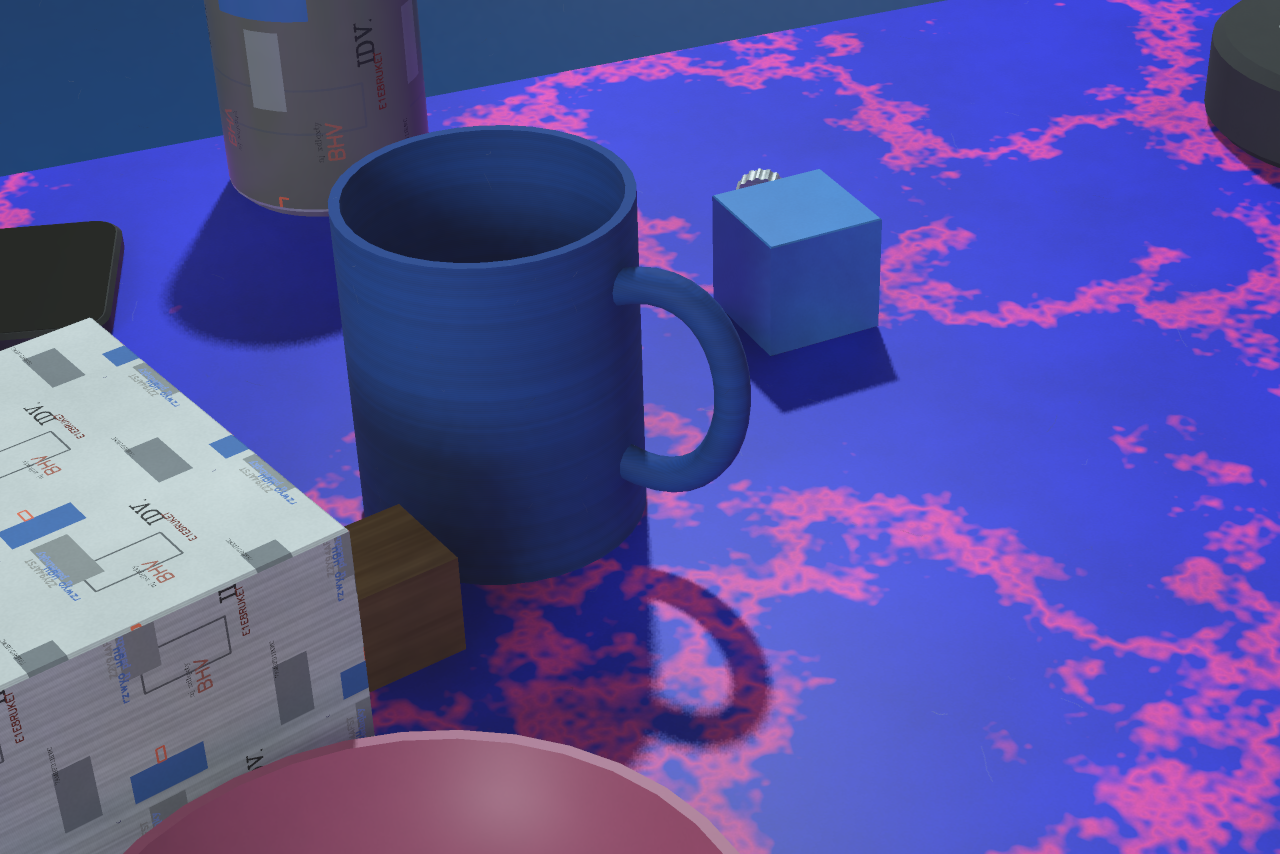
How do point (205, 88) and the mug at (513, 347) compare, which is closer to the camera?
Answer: The mug at (513, 347).
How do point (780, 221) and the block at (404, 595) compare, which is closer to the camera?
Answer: The block at (404, 595).
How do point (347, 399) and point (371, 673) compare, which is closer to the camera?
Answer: Point (371, 673).
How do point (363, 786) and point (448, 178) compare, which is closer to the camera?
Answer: Point (363, 786).
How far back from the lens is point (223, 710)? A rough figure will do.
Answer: Around 50 centimeters.
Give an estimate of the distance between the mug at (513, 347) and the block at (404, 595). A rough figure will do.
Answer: Around 7 centimeters.
